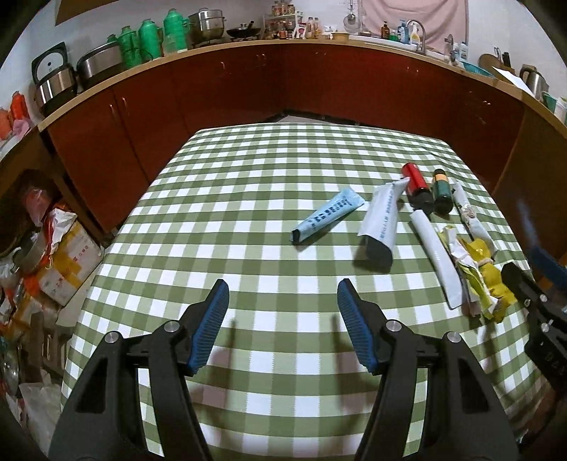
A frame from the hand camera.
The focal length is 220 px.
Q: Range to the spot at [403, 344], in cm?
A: 6.3
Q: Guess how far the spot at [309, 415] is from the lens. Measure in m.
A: 0.093
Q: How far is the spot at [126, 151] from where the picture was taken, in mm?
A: 808
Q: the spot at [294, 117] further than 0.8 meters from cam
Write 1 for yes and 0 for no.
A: 1
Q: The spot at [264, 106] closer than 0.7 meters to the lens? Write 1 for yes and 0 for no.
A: 0
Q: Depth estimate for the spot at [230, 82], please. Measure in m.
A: 1.165
